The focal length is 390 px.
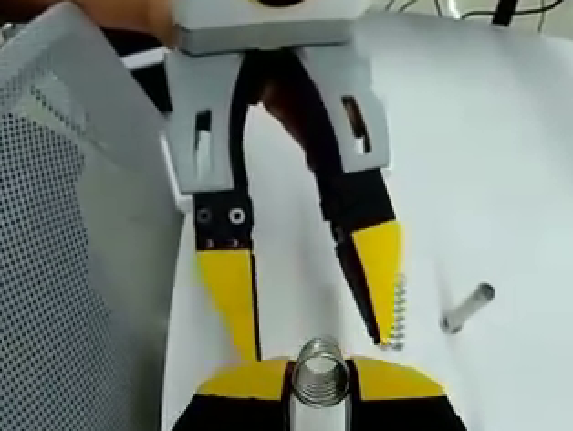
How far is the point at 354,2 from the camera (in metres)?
0.124

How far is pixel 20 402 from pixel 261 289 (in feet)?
0.574

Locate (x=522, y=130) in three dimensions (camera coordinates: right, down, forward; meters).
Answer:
(0.252, -0.088, 0.351)

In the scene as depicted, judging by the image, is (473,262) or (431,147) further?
(431,147)

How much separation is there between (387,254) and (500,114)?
0.320 meters

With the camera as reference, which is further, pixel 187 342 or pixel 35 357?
pixel 187 342

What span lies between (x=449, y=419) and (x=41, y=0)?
1.019 feet

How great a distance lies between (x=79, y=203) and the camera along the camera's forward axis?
223 millimetres

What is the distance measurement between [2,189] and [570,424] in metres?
0.391

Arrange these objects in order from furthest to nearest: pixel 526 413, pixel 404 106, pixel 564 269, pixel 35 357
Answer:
pixel 404 106 > pixel 564 269 > pixel 526 413 > pixel 35 357

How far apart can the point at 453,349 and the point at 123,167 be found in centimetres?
26.6

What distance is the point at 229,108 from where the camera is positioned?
0.145 metres

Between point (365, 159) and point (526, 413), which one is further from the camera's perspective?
point (526, 413)

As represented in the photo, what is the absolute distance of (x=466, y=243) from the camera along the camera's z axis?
0.912 ft

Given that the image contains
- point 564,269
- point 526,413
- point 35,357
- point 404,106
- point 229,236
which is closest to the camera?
point 229,236

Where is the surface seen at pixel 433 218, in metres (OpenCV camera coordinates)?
(0.116, 0.003, 0.292)

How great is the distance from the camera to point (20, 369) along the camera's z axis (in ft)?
0.526

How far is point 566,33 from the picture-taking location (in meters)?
1.940

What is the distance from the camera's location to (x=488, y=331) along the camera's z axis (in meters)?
0.237

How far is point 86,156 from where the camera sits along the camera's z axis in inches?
9.12

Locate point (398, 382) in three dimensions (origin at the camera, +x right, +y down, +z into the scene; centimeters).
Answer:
(2.8, 4.3, 9.0)

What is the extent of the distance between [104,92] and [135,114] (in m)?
0.034

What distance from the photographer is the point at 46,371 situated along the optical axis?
176mm
